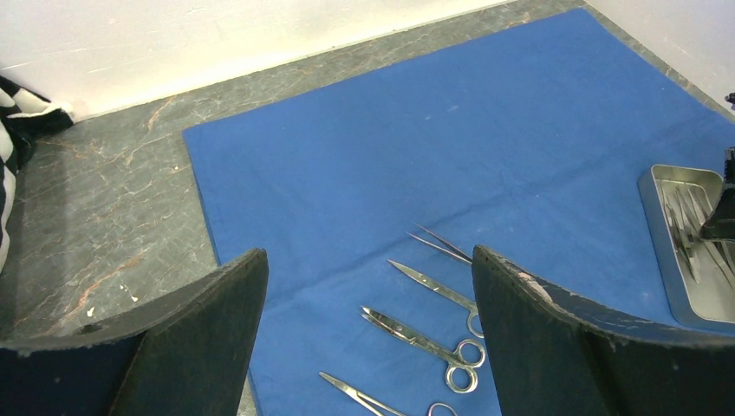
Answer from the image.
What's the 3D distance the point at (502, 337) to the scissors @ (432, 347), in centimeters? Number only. 29.3
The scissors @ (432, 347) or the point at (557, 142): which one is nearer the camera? scissors @ (432, 347)
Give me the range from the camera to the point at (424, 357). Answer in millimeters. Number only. 382
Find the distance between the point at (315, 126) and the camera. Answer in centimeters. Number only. 54.5
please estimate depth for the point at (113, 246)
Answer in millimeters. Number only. 454
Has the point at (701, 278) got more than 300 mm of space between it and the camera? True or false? true
